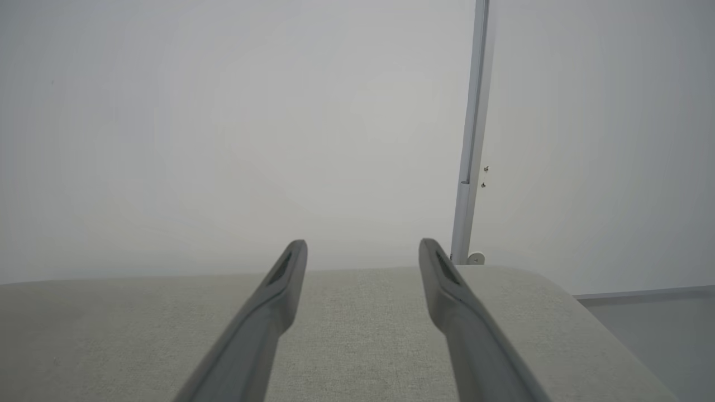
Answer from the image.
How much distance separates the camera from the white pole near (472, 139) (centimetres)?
I'd estimate 60.0 centimetres.

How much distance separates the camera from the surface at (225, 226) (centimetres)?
I'd estimate 59.9 centimetres.

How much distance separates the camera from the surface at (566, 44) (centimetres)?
I'd estimate 55.3 centimetres.

